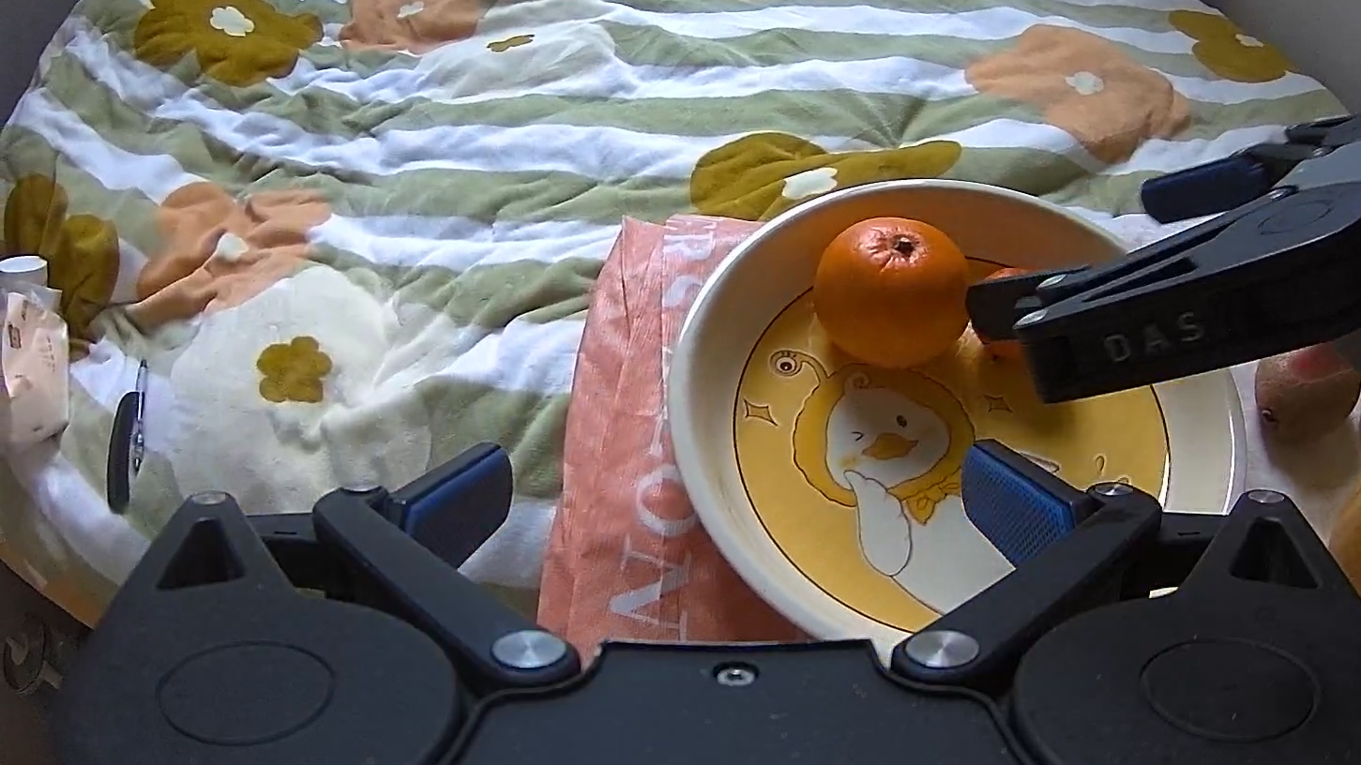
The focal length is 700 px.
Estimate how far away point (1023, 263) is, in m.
0.28
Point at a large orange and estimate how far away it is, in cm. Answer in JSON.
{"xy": [893, 278], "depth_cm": 22.7}
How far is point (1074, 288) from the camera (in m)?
0.15
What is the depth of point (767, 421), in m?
0.24
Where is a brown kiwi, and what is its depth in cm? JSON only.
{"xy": [1294, 406], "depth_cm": 20.7}
